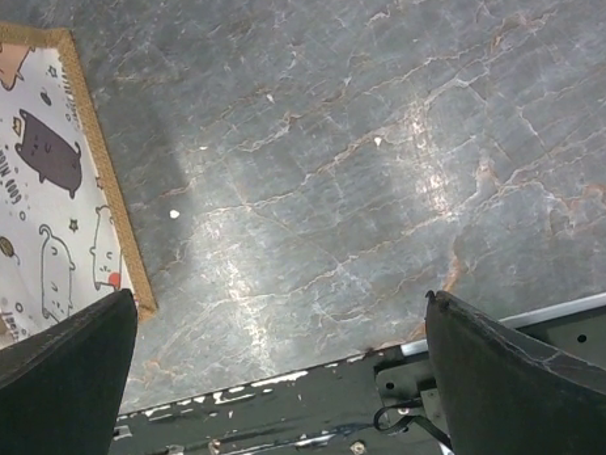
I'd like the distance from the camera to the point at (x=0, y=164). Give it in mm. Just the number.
270
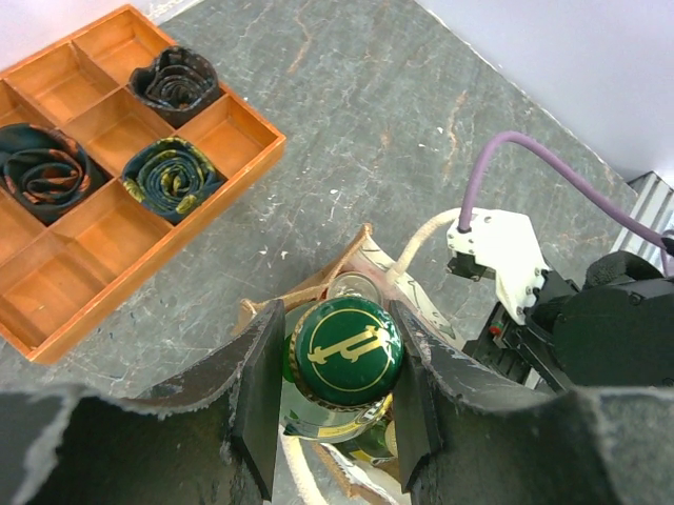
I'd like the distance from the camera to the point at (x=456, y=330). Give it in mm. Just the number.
525
